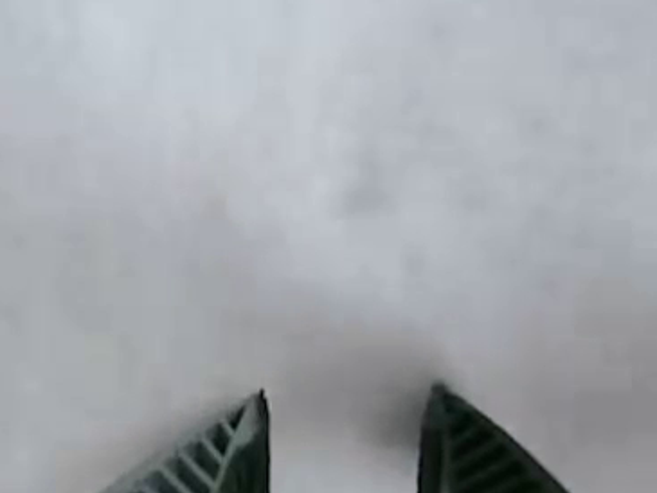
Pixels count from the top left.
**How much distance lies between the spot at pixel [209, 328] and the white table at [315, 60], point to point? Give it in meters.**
0.049 m

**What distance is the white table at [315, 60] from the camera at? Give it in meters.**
0.130 m

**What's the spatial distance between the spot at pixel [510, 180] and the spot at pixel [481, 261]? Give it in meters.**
0.014 m

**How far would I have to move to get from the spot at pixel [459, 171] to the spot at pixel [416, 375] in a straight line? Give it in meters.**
0.036 m

